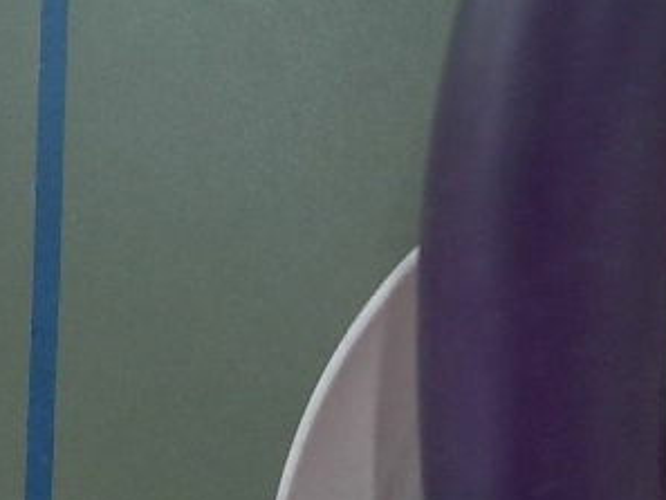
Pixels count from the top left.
<question>Find the distance between pixel (171, 480) and pixel (386, 90).
A) 7 cm
B) 3 cm
C) 11 cm
D) 5 cm</question>
<answer>C</answer>
<question>So how far is pixel (173, 294) from pixel (570, 395)?
A) 14 cm
B) 26 cm
C) 8 cm</question>
<answer>A</answer>
<question>how far pixel (655, 16) from pixel (75, 458)
A) 20 cm
B) 29 cm</question>
<answer>A</answer>
